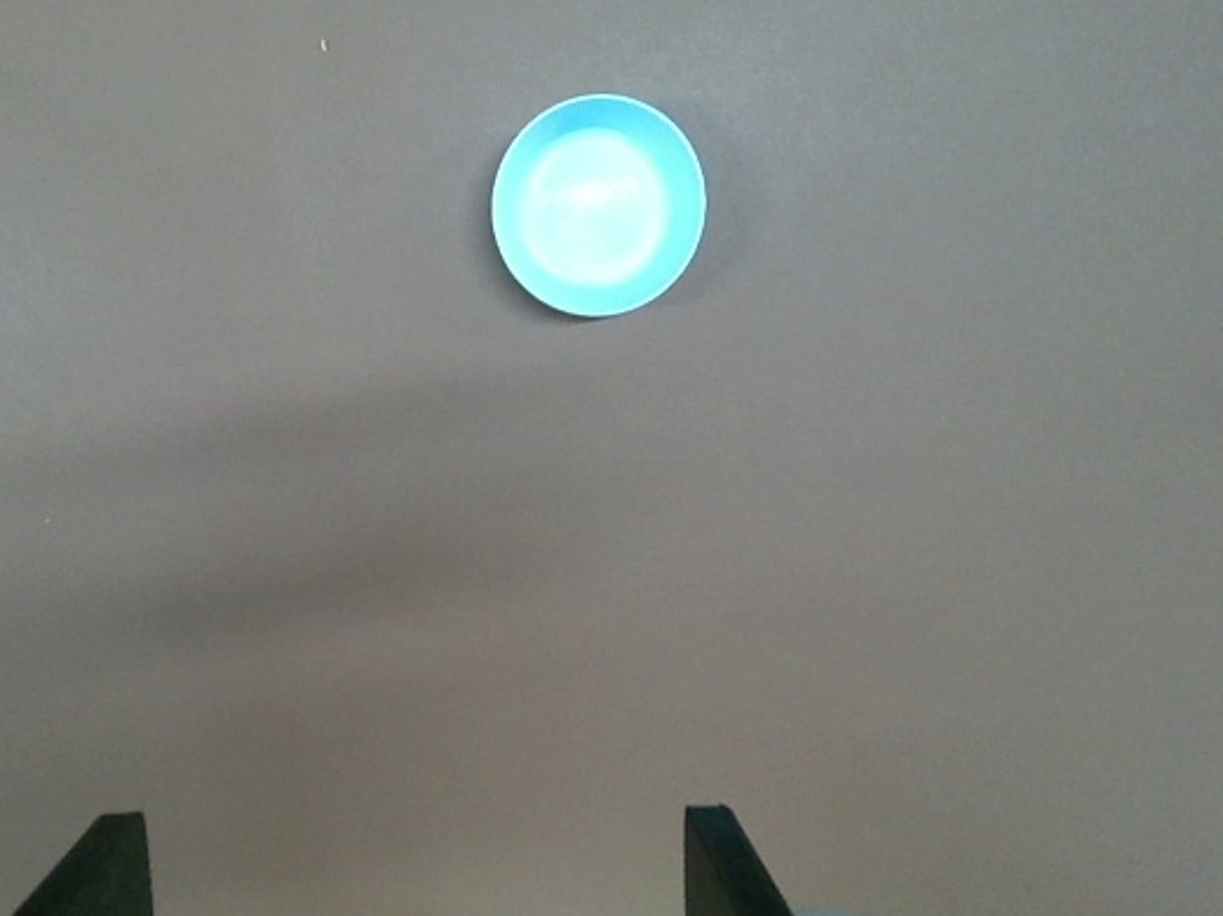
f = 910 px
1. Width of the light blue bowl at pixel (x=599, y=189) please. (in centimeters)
12.2
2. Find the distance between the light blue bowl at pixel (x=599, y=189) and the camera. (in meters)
0.538
